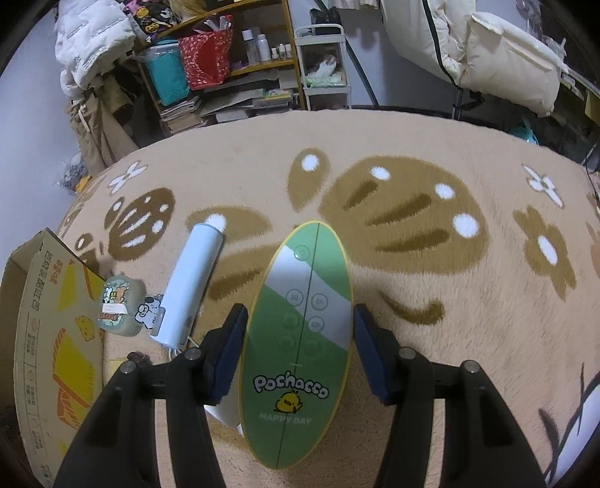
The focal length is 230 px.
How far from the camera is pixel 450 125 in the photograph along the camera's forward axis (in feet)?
0.926

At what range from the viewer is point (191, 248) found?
0.183 m

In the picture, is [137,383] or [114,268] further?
[114,268]

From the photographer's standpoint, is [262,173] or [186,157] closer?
[262,173]

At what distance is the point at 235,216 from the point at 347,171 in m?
0.127

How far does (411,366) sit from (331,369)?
46mm

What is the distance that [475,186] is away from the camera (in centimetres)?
20.0

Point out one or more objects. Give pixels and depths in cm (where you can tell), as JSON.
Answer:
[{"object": "cardboard box", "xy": [48, 319]}, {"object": "carpet", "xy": [431, 300], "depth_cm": 14.7}, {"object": "pale blue cylinder", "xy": [191, 285], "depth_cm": 16.7}]

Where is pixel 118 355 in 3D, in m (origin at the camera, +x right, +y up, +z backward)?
(-0.173, -0.102, -0.155)

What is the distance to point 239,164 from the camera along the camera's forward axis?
0.892ft

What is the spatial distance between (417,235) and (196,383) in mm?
187

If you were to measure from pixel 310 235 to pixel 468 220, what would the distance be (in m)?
0.165

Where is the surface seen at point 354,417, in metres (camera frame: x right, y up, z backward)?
(0.036, -0.107, -0.115)

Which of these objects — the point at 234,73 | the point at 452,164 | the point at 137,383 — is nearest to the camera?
the point at 137,383

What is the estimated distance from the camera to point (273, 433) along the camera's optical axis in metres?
0.089

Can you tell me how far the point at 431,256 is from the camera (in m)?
0.166

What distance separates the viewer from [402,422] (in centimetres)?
4.5

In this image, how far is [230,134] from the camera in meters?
0.334
